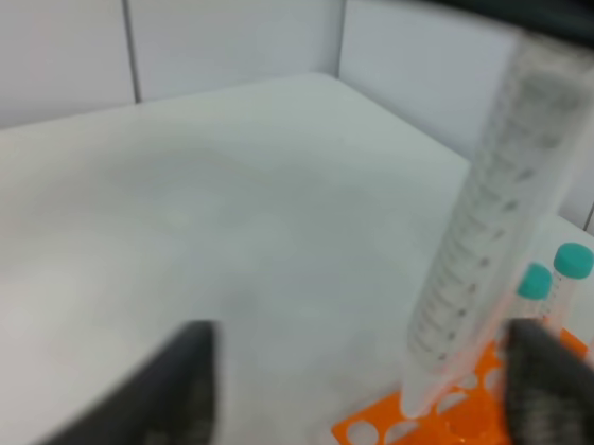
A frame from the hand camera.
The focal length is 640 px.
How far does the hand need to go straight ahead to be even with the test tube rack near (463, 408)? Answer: Close to 199 millimetres.
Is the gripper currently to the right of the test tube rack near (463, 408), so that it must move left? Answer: No
